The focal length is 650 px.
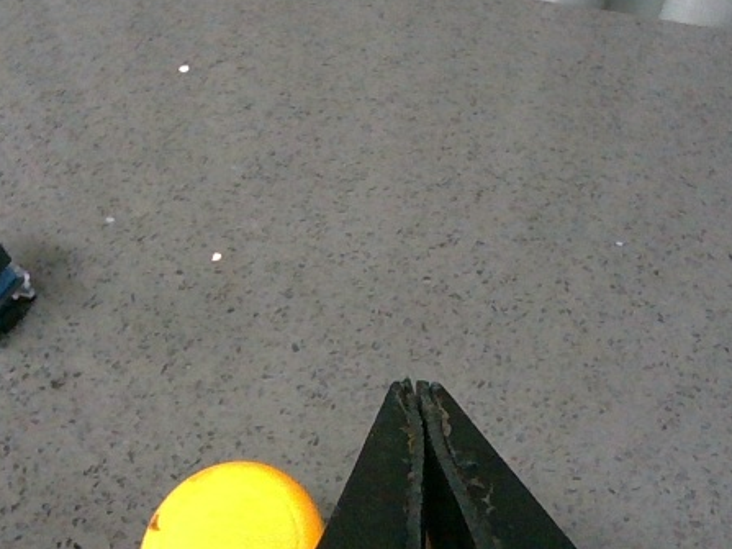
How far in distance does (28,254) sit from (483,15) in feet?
0.99

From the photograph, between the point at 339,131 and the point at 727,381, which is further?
the point at 339,131

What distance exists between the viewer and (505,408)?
24.3 cm

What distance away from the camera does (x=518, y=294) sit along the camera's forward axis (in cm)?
27.6

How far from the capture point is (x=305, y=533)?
138 millimetres

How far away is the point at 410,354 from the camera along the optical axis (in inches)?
10.10

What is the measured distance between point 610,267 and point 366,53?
194mm

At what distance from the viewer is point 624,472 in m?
0.23

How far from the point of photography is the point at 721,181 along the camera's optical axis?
320 millimetres

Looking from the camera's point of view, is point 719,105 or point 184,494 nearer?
point 184,494

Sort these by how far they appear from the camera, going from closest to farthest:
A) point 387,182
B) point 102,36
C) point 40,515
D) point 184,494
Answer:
1. point 184,494
2. point 40,515
3. point 387,182
4. point 102,36

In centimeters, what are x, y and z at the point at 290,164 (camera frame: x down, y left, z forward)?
(-5.5, 3.8, 32.4)

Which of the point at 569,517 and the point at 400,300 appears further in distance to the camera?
the point at 400,300

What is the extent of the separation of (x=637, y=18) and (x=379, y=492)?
421 millimetres

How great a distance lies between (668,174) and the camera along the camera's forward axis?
322 millimetres

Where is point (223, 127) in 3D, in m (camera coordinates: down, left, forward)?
(-0.078, 0.076, 0.342)

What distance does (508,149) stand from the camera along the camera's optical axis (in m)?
0.33

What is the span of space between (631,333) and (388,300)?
3.84 inches

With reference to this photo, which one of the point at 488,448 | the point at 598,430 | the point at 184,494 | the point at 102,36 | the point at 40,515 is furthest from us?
the point at 102,36

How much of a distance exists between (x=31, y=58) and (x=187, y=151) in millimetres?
140

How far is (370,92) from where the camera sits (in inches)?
14.21

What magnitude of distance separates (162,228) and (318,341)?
0.313 ft

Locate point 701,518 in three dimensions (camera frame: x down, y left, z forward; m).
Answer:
(0.080, -0.110, 0.220)
